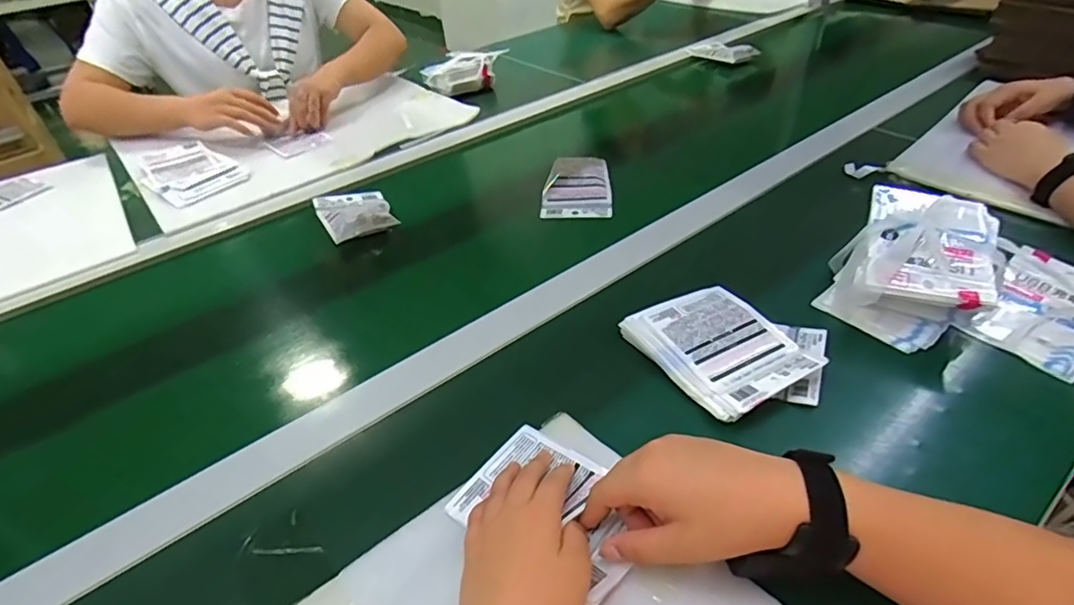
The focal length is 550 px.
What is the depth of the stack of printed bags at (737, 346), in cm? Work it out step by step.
Edges: (619, 323), (827, 362)
Actual size ≈ 20.1 cm
Size in the image = √((827 − 619)² + (362 − 323)²) = 212 px
Distance from the camera = focal length × actual size ÷ size in the image = 550 × 20.1 ÷ 212 = 52.1 cm
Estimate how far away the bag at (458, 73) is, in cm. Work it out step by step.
Edges: (419, 73), (508, 50)
Actual size ≈ 19.1 cm
Size in the image = √((508 − 419)² + (73 − 50)²) = 92 px
Distance from the camera = focal length × actual size ÷ size in the image = 550 × 19.1 ÷ 92 = 114.2 cm
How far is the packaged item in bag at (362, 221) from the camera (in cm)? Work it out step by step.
Edges: (320, 222), (388, 202)
Actual size ≈ 10.0 cm
Size in the image = √((388 − 320)² + (222 − 202)²) = 71 px
Distance from the camera = focal length × actual size ÷ size in the image = 550 × 10.0 ÷ 71 = 77.5 cm
